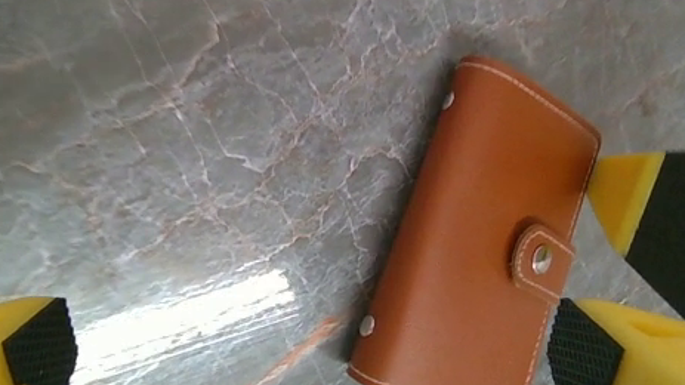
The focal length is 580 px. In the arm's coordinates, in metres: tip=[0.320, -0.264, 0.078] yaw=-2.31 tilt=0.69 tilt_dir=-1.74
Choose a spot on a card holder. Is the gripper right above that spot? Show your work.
Card holder: pixel (469, 286)
Where the gripper would land: (169, 229)
Error right in the image ≈ 0.088 m
Error up in the image ≈ -0.031 m
Image right, in the arm's axes = (cos(yaw), sin(yaw)) = (cos(-2.31), sin(-2.31)) = (-0.674, -0.739)
Image up, in the arm's axes = (-sin(yaw), cos(yaw)) = (0.739, -0.674)
Move = error right × image right + error up × image up = 0.088 × (-0.674, -0.739) + (-0.031) × (0.739, -0.674) = (-0.082, -0.044) m
Target = tip + move = (0.320, -0.264) + (-0.082, -0.044) = (0.238, -0.308) m
Distance to move = √((-0.082)² + (-0.044)²) = 0.093 m
Lined up (within 0.02 m)? 0.093 ≥ 0.02, so no
